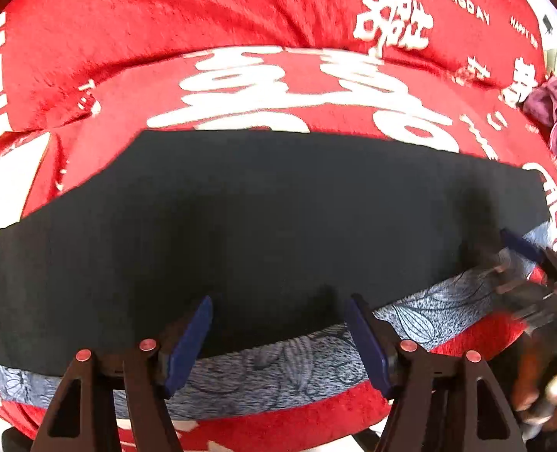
Query: If I'm looking through this camera, how far away is the surface at 131,301, in m? Return JSON.
Result: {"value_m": 0.125}
Query: For this image, is the camera closer to the surface at 188,97 or not, when compared with the surface at 263,202? Return JSON.
Result: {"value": false}
Query: Tell me if the surface at 253,110 is beyond 0.4 metres from the camera. Return JSON.
Result: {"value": false}
